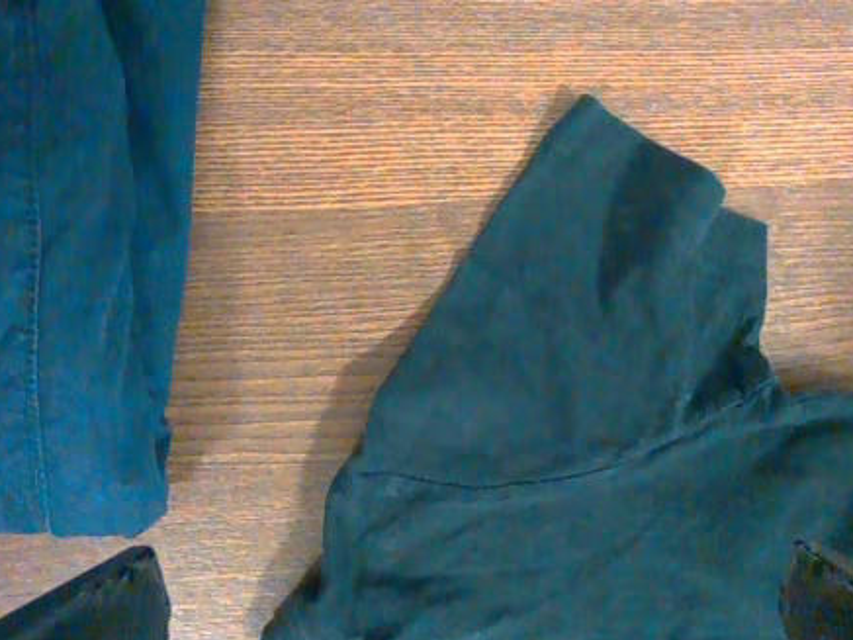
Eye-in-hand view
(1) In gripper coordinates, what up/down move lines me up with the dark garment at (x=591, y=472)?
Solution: down 9.3 centimeters
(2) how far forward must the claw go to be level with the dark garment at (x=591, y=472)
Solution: 15.1 centimeters
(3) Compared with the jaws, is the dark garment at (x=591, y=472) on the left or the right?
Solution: right
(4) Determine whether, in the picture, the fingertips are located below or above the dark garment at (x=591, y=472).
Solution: below
